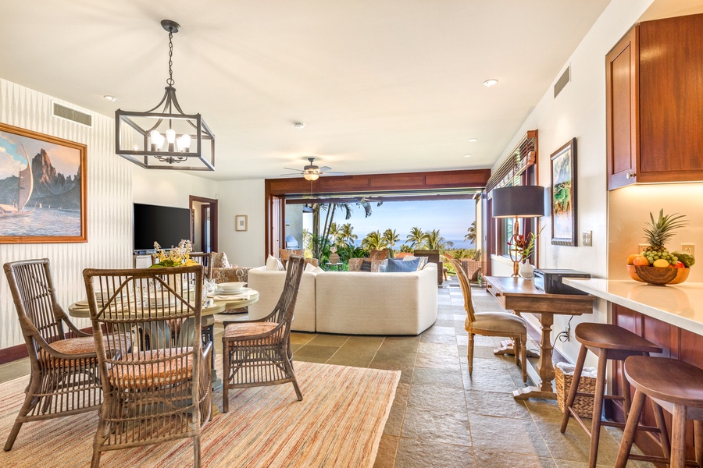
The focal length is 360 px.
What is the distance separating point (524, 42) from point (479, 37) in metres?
0.38

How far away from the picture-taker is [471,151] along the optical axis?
6.15 m

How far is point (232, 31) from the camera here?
253 centimetres

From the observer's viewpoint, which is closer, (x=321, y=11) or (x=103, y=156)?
(x=321, y=11)

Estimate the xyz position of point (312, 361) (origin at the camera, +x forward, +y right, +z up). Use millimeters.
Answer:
(3340, -370, -1197)

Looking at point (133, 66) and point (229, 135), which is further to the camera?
point (229, 135)

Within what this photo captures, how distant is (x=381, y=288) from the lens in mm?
4102

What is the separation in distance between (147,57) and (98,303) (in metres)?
2.01

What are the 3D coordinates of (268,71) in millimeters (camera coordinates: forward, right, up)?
(3162, -738, 1445)

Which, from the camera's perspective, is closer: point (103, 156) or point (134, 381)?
point (134, 381)

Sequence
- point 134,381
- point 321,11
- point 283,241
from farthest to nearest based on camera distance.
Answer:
point 283,241 > point 321,11 > point 134,381

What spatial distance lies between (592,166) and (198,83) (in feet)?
11.2

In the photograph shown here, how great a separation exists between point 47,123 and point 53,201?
817mm

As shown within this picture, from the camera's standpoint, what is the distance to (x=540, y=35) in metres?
2.61

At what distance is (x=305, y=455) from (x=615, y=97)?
2.72m

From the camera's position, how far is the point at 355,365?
3236 mm

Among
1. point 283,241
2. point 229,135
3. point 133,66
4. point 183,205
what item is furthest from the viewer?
point 283,241

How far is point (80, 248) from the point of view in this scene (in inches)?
160

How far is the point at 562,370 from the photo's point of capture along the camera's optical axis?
2.36 metres

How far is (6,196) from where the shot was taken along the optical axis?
338 cm

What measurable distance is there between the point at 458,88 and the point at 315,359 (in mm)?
3000

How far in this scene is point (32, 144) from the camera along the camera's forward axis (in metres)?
3.59

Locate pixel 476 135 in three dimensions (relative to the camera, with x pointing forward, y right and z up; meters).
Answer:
(5.16, 1.82, 1.43)
